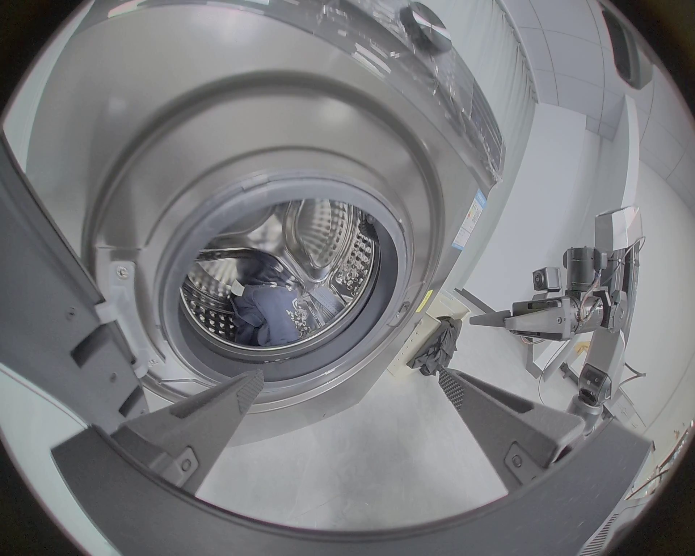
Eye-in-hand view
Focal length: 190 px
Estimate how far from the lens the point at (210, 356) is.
Around 21.1 cm.
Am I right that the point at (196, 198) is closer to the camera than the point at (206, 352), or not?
Yes.
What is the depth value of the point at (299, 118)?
Around 11.1 cm.
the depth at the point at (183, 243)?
Around 11.0 cm.
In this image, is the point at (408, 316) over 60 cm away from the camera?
No.
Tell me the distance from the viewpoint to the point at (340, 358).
Around 32.3 cm.
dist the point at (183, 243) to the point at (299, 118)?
Around 12.6 cm.
